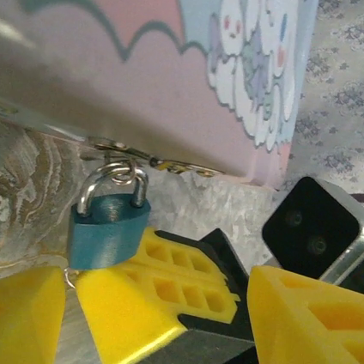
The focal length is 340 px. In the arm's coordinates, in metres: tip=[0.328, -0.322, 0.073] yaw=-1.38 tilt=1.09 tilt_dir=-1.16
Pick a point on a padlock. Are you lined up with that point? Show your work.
Padlock: pixel (108, 228)
Going straight down, the gripper lands at: (15, 238)
Gap right in the image: about 0.008 m
Gap up in the image: about 0.009 m
Image right, in the arm's axes = (cos(yaw), sin(yaw)) = (cos(-1.38), sin(-1.38)) = (0.190, -0.982)
Image up, in the arm's axes = (-sin(yaw), cos(yaw)) = (0.982, 0.190)
Move = gap right * image right + gap up * image up = 0.008 * (0.190, -0.982) + 0.009 * (0.982, 0.190) = (0.010, -0.006) m
Target = tip + move = (0.328, -0.322) + (0.010, -0.006) = (0.338, -0.328) m
Length of the move = sqrt(0.010^2 + (-0.006)^2) = 0.012 m
Lined up (within 0.02 m)? 0.012 < 0.02, so yes
